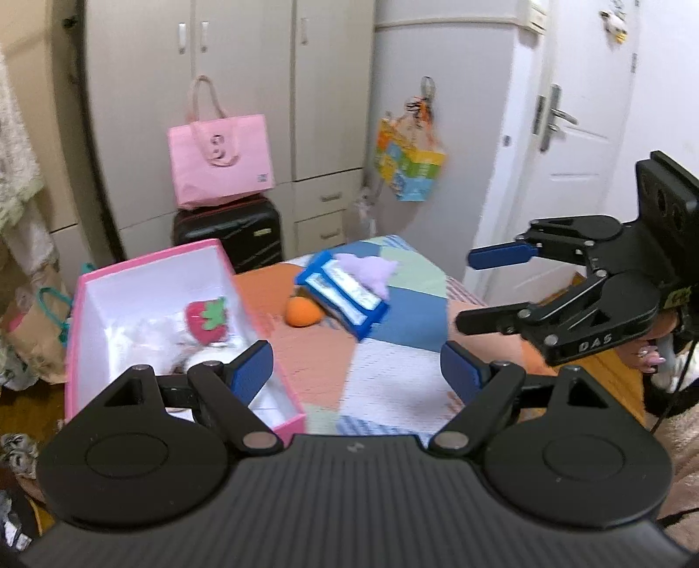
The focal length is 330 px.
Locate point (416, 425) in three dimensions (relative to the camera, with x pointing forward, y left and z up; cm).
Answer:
(33.1, -7.2, -17.4)

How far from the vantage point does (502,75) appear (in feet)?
2.322

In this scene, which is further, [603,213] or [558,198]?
[603,213]

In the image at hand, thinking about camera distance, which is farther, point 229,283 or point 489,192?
point 489,192

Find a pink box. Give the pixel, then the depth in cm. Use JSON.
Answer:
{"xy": [88, 280], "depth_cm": 32.5}

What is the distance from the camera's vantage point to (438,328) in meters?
0.459

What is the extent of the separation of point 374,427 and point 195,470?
0.320m

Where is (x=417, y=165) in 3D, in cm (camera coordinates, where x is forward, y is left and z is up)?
(98.4, -20.4, 33.2)

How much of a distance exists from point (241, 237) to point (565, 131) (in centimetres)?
112.8

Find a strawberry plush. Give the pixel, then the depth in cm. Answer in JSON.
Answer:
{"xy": [205, 319], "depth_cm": 35.9}

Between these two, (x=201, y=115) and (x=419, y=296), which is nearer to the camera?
(x=419, y=296)

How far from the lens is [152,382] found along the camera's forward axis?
78mm

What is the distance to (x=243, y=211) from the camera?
989 mm

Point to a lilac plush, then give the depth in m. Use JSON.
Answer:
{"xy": [371, 271], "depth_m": 0.502}

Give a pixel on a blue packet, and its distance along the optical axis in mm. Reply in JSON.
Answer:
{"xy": [345, 297], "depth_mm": 451}

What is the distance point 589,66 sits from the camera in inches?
28.84

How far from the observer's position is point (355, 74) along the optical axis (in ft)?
3.712

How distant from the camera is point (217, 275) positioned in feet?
1.434

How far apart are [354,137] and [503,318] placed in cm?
126.8

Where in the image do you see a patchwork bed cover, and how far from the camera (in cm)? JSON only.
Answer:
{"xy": [393, 341], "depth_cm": 43.5}

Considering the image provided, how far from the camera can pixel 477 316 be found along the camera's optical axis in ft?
0.634

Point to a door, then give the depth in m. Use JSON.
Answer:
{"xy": [568, 144], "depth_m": 0.901}

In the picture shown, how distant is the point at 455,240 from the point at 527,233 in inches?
34.21
